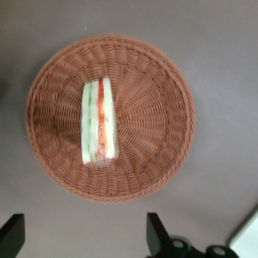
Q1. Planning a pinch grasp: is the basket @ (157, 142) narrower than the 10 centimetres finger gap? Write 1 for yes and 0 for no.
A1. 0

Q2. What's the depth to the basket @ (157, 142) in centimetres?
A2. 40.9

